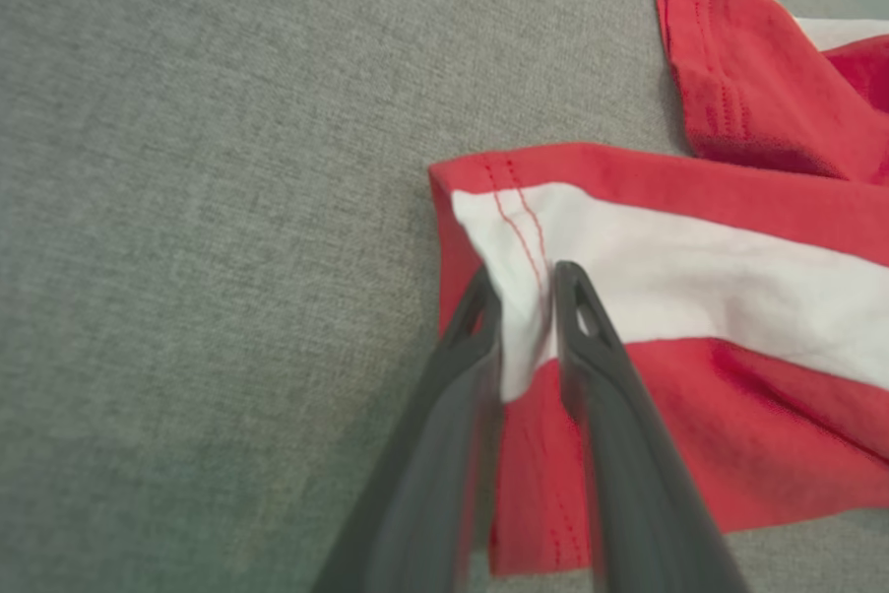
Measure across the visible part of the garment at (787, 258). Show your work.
True size: about 17.5 cm
Edge pixels: (780, 5), (796, 520)
Size in pixels = sqrt((796 - 780)^2 + (520 - 5)^2) = 515 px
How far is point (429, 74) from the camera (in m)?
0.127
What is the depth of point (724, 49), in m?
0.170
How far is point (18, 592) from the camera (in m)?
0.069
